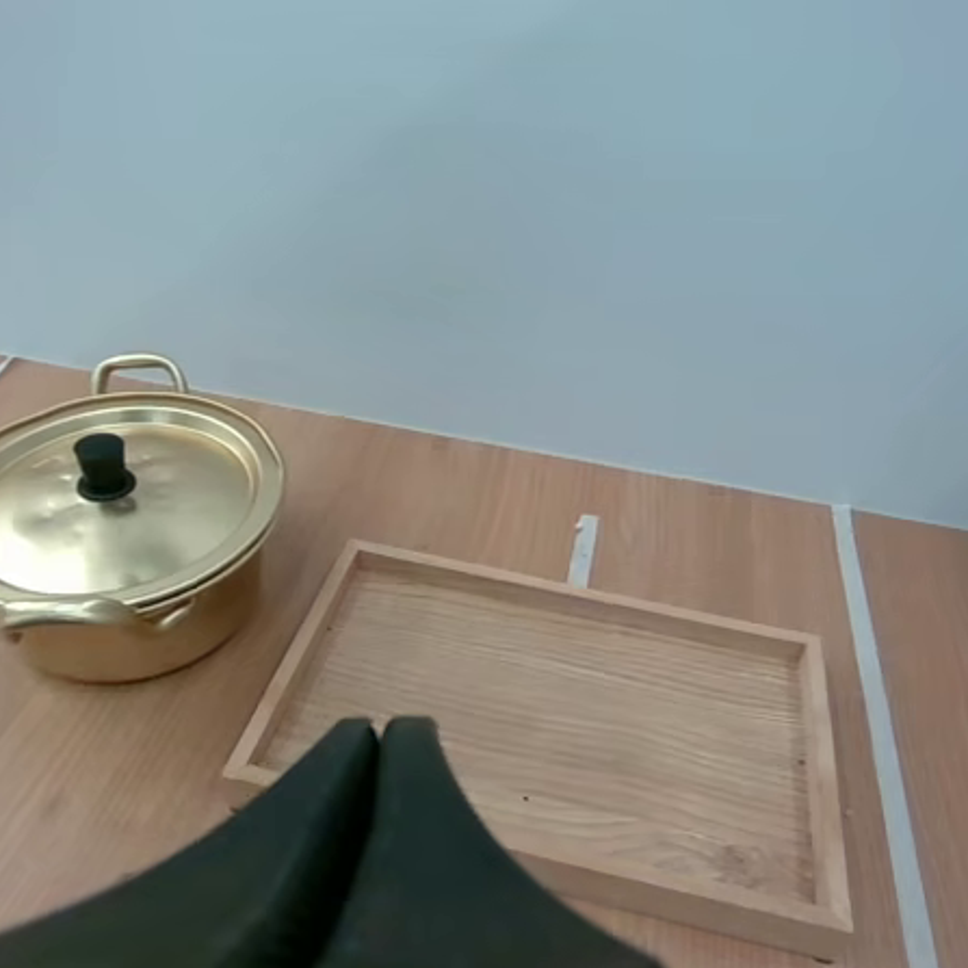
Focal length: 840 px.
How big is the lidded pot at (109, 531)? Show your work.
Real size ≈ 16.8 cm
Edge pixels: (13, 422), (238, 631)
Size in the image = √((238 − 13)² + (631 − 422)²) = 307 px
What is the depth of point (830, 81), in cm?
40.7
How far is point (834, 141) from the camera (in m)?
0.42
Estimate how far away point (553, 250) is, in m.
0.49
